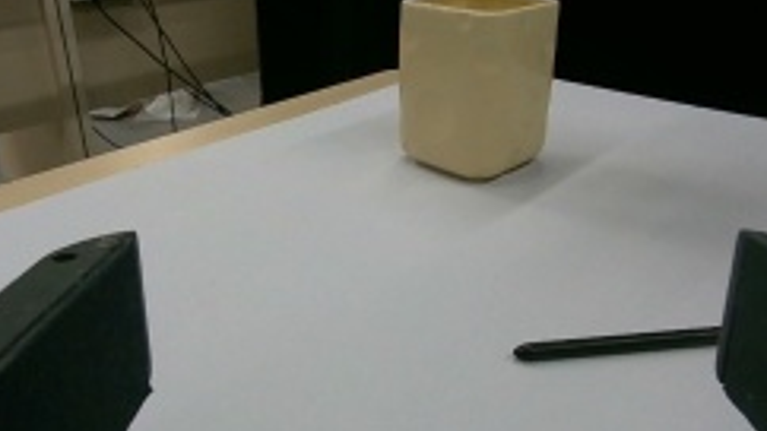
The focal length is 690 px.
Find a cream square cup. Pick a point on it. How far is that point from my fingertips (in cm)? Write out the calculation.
Where the fingertips would meet: pixel (438, 261), depth ≈ 11.4 cm
Cream square cup: pixel (476, 33), depth ≈ 40.5 cm
Ahead = object depth - fingertip depth = 40.5 - 11.4 = 29.1 cm
Right of the fingertips ≈ 4.8 cm
Down from the fingertips ≈ -11.5 cm
Straight-line distance = √(ahead² + right² + down²) = √(29.1² + 4.8² + (-11.5)²) = 31.7 cm
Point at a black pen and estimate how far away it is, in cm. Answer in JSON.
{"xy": [676, 337], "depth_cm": 29.5}
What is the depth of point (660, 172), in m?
0.467
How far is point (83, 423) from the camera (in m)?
0.078
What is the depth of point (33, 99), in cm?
152.2
